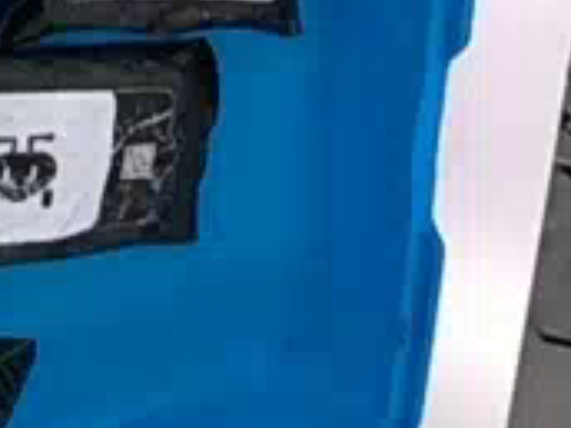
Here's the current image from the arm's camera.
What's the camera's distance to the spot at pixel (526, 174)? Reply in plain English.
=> In camera coordinates, the spot at pixel (526, 174) has a depth of 469 millimeters.
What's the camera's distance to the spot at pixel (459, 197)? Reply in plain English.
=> In camera coordinates, the spot at pixel (459, 197) has a depth of 437 millimeters.
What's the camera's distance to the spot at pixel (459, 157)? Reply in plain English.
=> In camera coordinates, the spot at pixel (459, 157) has a depth of 424 millimeters.
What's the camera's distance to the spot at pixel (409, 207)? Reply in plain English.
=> In camera coordinates, the spot at pixel (409, 207) has a depth of 310 millimeters.
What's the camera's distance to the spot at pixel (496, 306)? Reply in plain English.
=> In camera coordinates, the spot at pixel (496, 306) has a depth of 507 millimeters.
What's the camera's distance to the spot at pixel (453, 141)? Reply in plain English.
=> In camera coordinates, the spot at pixel (453, 141) has a depth of 415 millimeters.
